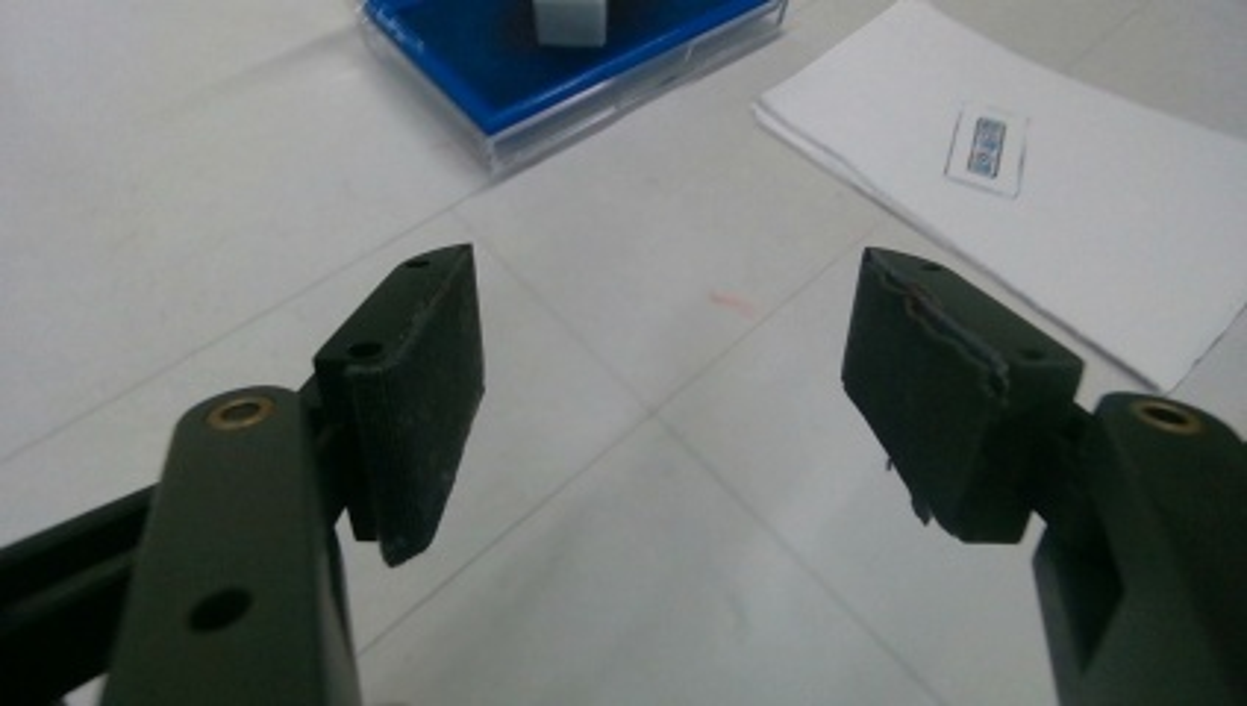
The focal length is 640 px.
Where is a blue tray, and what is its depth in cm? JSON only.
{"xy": [504, 77], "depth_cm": 20.7}
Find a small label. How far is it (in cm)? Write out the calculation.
Location: (989, 139)
Edges: (955, 141), (1021, 157)
Size in pixels = sqrt((1021 - 955)^2 + (157 - 141)^2) = 68 px
Physical size: about 2.2 cm
Distance = focal length * physical size / size in pixels = 640 * 2.2 / 68 = 20.7 cm
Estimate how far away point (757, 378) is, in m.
0.171
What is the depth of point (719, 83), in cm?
23.2
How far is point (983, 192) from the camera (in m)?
0.206
